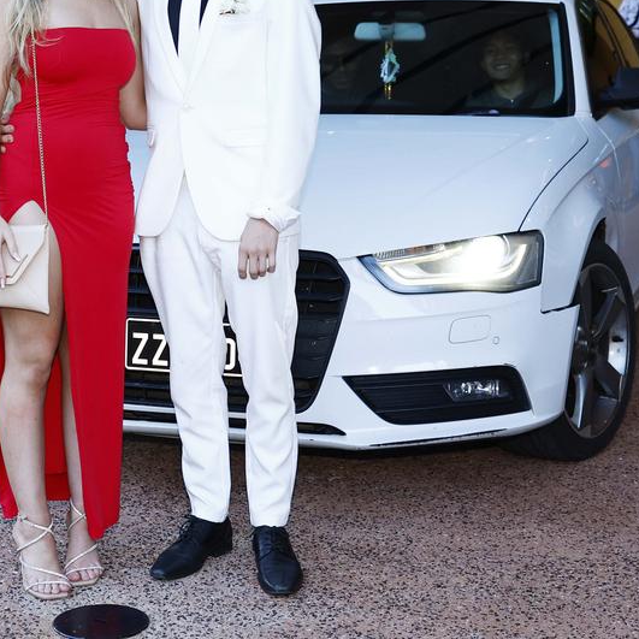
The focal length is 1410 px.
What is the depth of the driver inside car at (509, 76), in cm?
521.9
